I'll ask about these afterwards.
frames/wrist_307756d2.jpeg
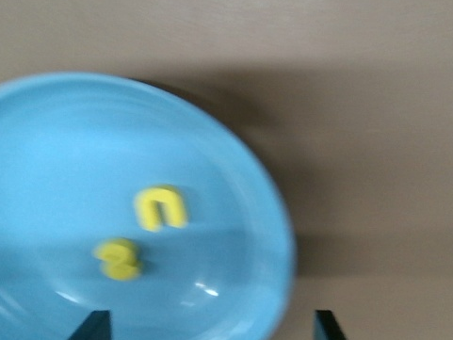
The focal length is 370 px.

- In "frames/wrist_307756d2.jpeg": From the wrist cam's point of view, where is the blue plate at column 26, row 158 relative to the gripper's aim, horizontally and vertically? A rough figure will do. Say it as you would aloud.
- four inches left and three inches up
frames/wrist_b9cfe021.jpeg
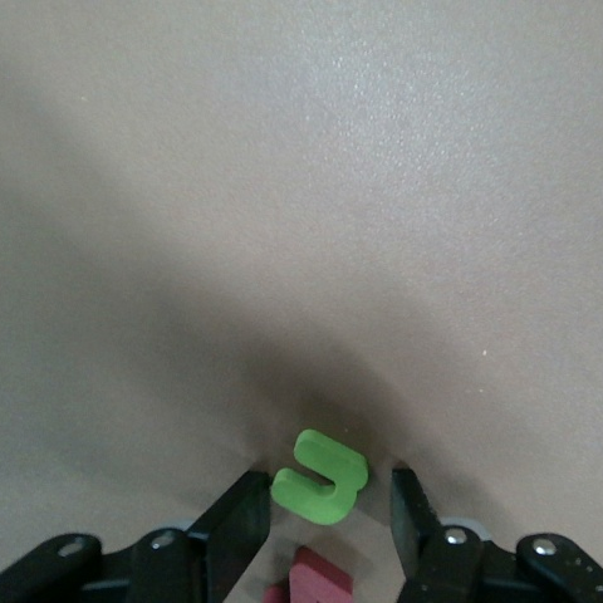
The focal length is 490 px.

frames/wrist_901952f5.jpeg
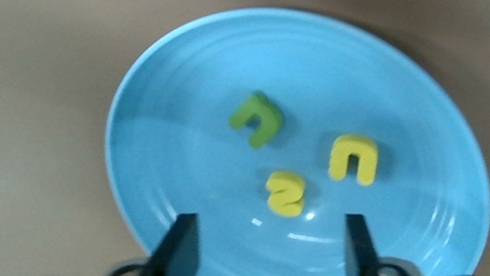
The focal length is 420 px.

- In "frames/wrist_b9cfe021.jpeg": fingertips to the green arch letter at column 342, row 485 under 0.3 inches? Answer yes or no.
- no
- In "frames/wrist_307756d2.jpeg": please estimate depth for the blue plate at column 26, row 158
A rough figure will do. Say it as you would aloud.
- eight inches
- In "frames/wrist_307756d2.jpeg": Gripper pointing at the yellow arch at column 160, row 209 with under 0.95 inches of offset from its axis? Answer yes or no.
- no
